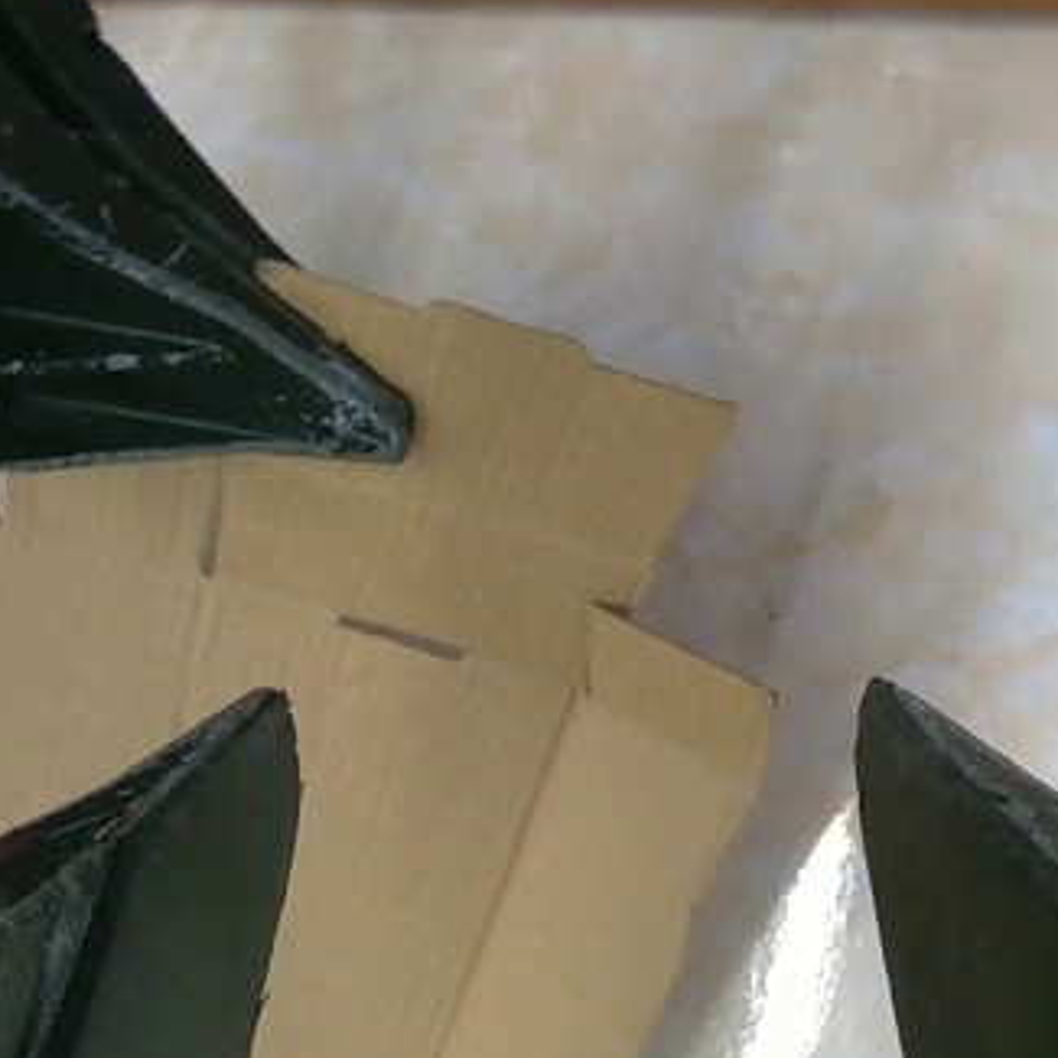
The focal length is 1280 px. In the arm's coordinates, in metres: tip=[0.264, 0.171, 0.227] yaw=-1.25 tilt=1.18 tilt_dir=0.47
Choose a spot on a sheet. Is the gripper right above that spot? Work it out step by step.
Sheet: pixel (389, 730)
Spot straight below the gripper: (853, 824)
Gap right in the image ≈ -0.090 m
Gap up in the image ≈ 0.017 m
Image right, in the arm's axes = (cos(yaw), sin(yaw)) = (cos(-1.25), sin(-1.25)) = (0.315, -0.949)
Image up, in the arm's axes = (-sin(yaw), cos(yaw)) = (0.949, 0.315)
Move = gap right × image right + gap up × image up = -0.090 × (0.315, -0.949) + 0.017 × (0.949, 0.315) = (-0.012, 0.091) m
New position = tip + move = (0.264, 0.171) + (-0.012, 0.091) = (0.252, 0.262) m
Distance to move = √((-0.012)² + 0.091²) = 0.092 m
Lined up (within 0.02 m)? 0.092 ≥ 0.02, so no
